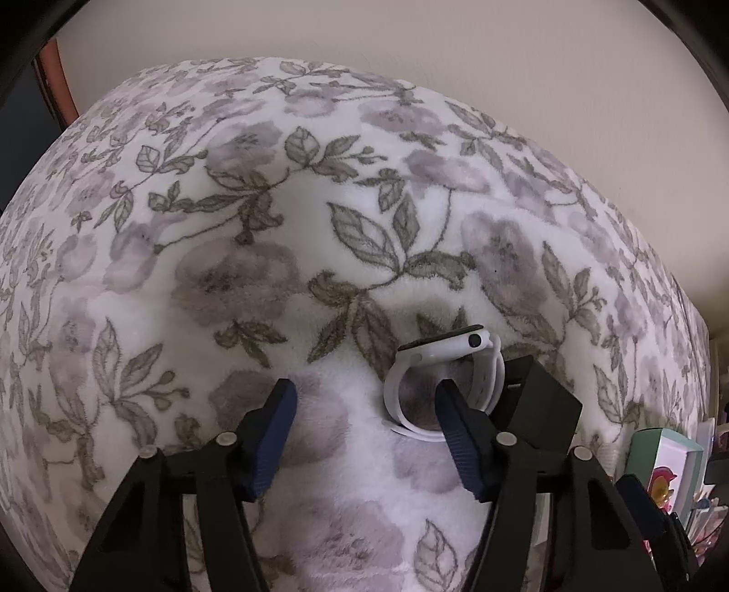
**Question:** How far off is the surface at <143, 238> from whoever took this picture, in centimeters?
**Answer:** 13.8

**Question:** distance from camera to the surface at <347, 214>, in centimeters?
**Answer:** 15.8

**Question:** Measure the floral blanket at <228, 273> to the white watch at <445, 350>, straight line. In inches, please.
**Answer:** 4.5

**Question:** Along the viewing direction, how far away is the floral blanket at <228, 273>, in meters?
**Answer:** 0.138

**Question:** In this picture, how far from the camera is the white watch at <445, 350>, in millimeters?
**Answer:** 106

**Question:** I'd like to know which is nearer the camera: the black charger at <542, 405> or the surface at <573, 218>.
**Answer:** black charger at <542, 405>

